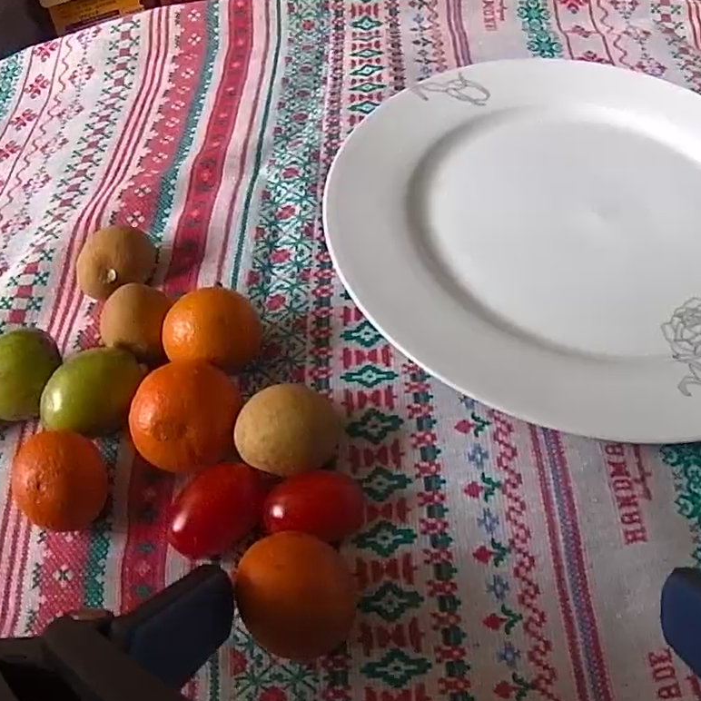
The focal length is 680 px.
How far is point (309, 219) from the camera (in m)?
0.249
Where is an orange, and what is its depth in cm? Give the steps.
Location: (185, 403)
Endpoints: (172, 472), (193, 360)
Apparent size = √((193 - 172)² + (472 - 360)²) = 114 px
Physical size ≈ 3.2 cm
Depth = focal length × physical size / apparent size = 680 × 3.2 / 114 = 19.1 cm
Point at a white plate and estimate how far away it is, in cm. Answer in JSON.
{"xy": [584, 243], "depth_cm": 24.2}
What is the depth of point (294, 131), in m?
0.280
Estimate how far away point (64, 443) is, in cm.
17.2
